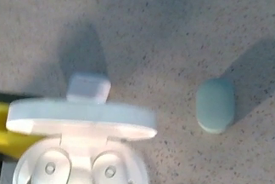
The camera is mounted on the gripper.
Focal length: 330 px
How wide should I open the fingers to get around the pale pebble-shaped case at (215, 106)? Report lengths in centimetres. 4.0 centimetres
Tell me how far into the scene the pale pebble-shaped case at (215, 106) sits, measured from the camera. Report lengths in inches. 13.9 inches
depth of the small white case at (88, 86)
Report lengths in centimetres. 42.6 centimetres
